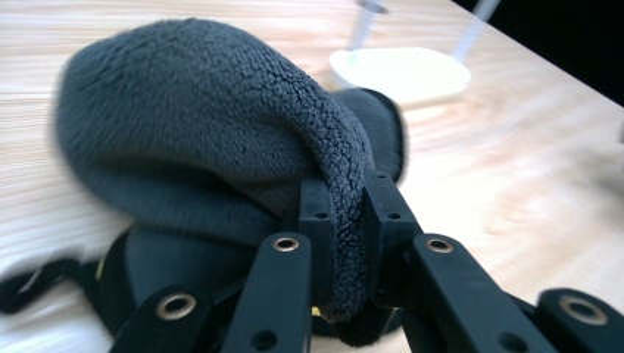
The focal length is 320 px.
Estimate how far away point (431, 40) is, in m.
0.469
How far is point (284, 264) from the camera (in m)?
0.064
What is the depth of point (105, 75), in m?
0.089
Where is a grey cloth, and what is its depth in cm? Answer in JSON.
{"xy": [197, 125], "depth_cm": 9.2}
